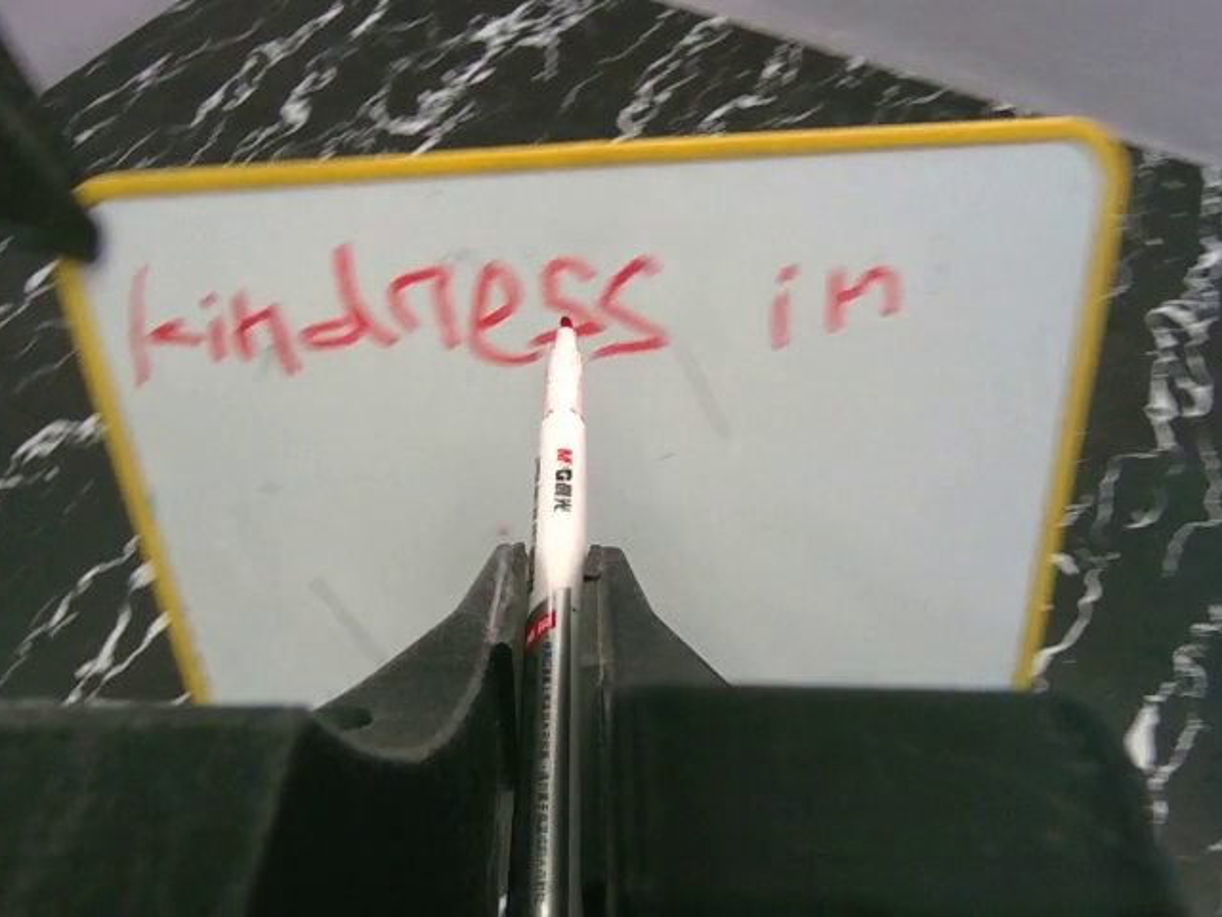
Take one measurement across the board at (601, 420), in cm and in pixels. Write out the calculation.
Physical span ≈ 29.7 cm
Opposite edges: (109, 442), (1085, 400)
Apparent span = √((1085 - 109)² + (442 - 400)²) = 977 px
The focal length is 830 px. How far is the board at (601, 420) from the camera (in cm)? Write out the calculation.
Distance from the camera = focal length · physical span / apparent span = 830 · 29.7 / 977 = 25.2 cm
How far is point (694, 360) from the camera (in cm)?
24.3
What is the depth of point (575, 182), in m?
0.223
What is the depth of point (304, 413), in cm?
24.6
